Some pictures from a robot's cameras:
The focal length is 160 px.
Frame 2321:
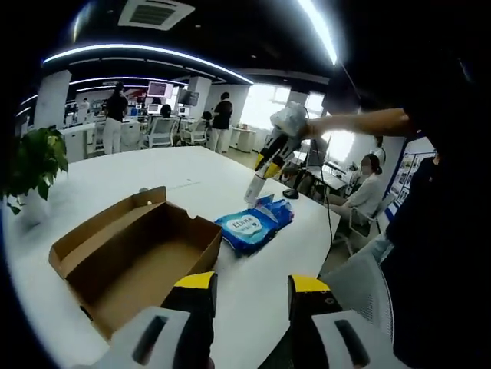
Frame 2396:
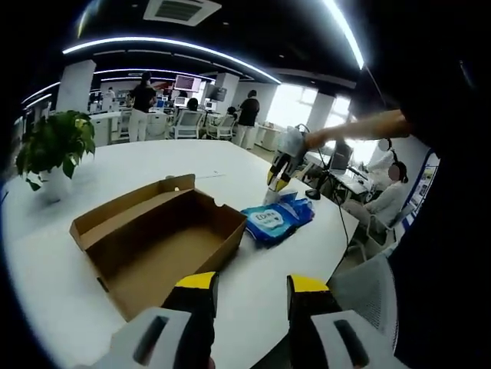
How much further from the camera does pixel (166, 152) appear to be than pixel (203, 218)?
37.1 centimetres
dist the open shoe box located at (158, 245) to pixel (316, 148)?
48.3 centimetres
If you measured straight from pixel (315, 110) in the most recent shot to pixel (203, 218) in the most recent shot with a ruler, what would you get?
476.6 centimetres
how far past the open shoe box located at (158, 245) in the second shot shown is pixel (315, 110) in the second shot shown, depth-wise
357.0 centimetres
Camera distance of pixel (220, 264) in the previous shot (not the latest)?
33.9 centimetres
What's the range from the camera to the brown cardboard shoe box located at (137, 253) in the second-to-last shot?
26.8 centimetres
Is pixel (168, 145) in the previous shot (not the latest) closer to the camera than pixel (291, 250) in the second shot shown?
no
